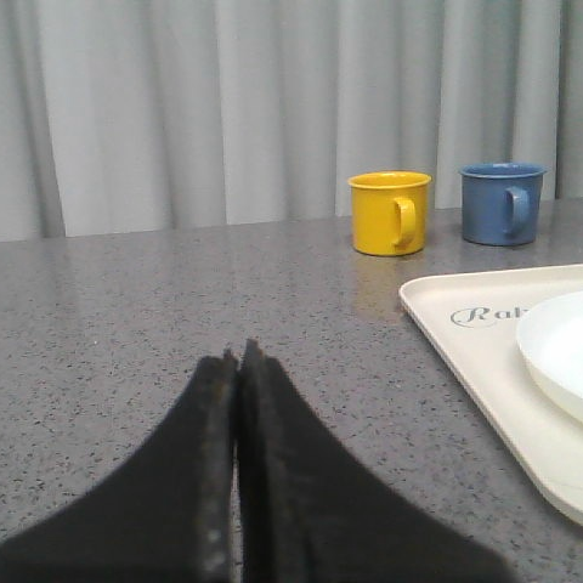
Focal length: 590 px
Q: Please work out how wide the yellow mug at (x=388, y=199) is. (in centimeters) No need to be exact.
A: 7 cm
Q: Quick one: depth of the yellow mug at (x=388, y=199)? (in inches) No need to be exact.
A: 21 in
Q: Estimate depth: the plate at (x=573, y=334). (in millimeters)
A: 360 mm
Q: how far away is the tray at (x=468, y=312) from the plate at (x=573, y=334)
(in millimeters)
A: 69 mm
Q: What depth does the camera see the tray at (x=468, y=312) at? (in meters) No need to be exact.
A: 0.41 m
